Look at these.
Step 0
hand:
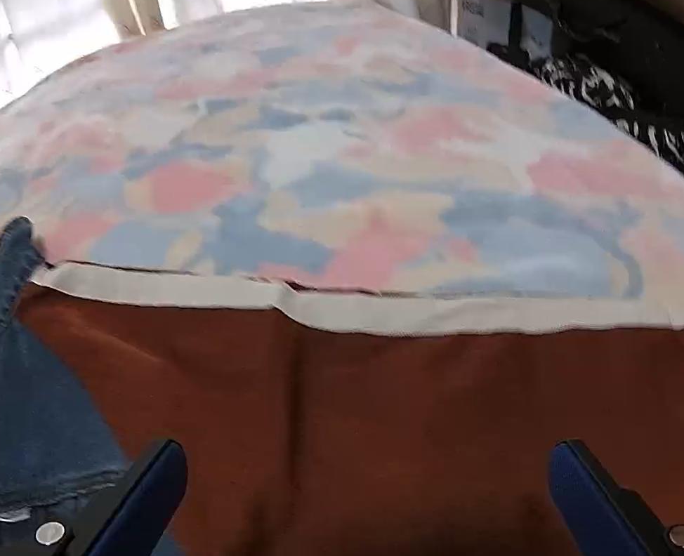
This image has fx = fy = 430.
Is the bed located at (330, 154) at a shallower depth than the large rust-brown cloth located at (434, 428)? no
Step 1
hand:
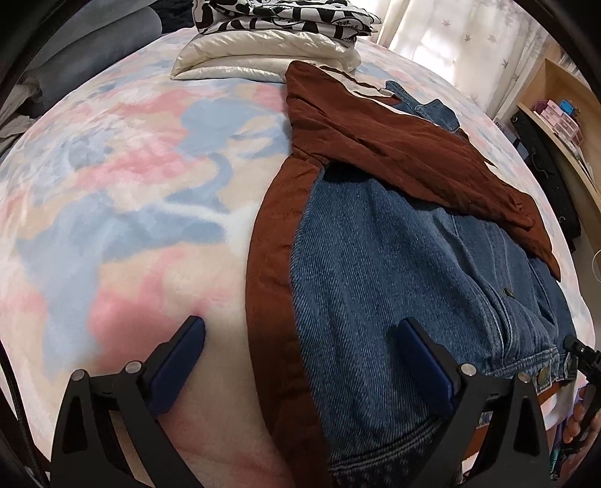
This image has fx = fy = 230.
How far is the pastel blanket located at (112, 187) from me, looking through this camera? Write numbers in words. one hundred twenty-seven millimetres
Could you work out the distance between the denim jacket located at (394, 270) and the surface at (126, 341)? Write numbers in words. one hundred fifty-one millimetres
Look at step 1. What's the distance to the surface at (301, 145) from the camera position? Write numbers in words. one hundred sixty-four millimetres
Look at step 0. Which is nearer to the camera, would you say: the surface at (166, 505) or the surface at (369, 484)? the surface at (166, 505)
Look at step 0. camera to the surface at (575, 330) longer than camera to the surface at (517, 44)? no
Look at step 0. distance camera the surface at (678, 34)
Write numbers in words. four hundred sixty millimetres
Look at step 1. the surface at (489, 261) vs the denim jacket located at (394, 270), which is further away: the surface at (489, 261)
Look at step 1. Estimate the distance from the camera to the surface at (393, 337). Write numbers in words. one hundred four millimetres
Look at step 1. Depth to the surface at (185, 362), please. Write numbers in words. seventy-eight millimetres
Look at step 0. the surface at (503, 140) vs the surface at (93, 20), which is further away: the surface at (93, 20)
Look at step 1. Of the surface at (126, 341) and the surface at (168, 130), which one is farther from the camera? the surface at (168, 130)
